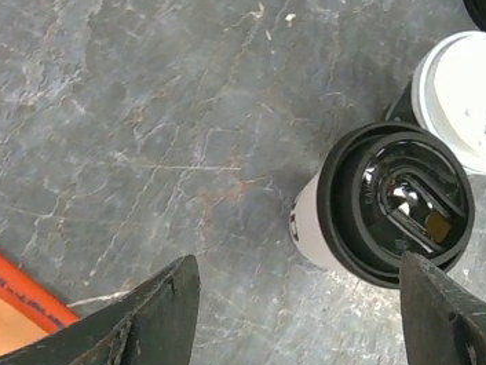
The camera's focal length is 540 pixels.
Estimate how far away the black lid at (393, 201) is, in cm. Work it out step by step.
Physical span ≈ 8.2 cm
Edges: (321, 226), (466, 177)
Span in the image = √((466 - 321)² + (226 - 177)²) = 153 px
Distance from the camera = focal length · physical span / span in the image = 540 · 8.2 / 153 = 28.9 cm
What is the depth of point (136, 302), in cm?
10.8
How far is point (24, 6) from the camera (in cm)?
35.0
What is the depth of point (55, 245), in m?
0.335
